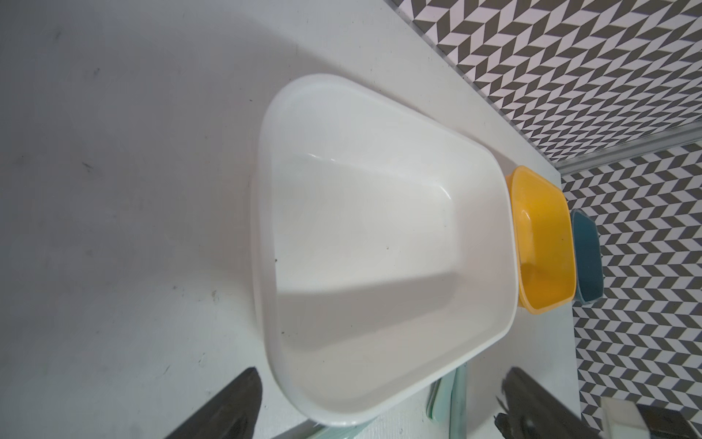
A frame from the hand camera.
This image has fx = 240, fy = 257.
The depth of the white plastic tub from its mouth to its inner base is 7 cm.
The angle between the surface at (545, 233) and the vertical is 14 deg.
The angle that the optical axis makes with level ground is 53 deg.
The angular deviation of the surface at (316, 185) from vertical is 90 deg.
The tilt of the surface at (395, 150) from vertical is 3 deg.
